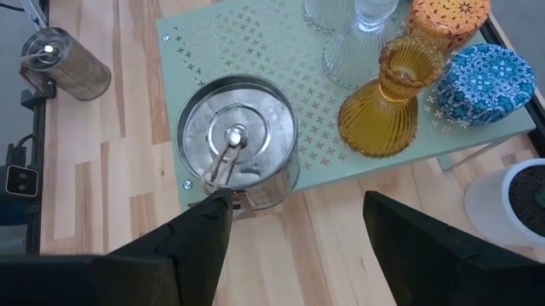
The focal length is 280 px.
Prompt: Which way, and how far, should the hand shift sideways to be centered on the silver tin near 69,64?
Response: I'd say 305mm to the left.

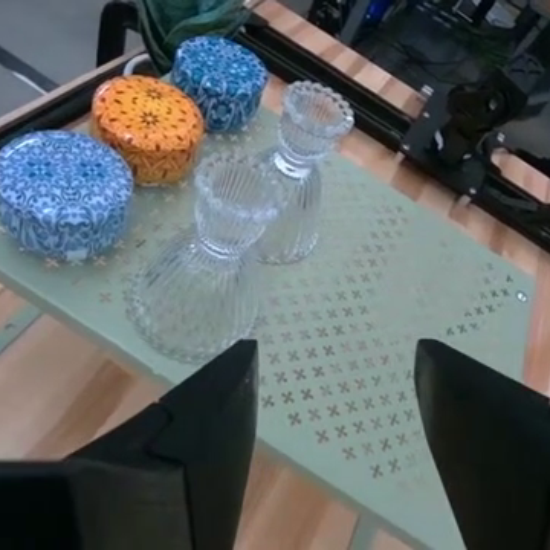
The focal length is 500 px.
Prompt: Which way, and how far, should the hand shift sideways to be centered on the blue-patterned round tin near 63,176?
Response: I'd say 120mm to the left.

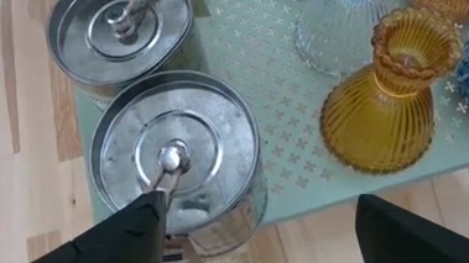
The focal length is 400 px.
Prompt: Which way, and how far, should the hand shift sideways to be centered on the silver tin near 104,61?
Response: I'd say 66mm to the left.

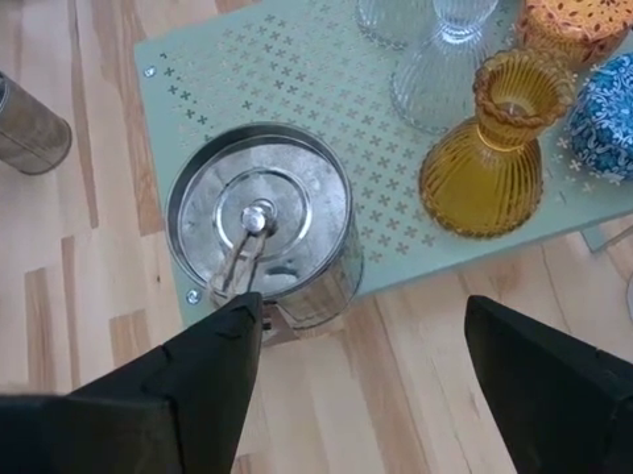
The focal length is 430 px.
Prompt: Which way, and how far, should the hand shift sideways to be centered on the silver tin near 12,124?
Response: I'd say 311mm to the left.

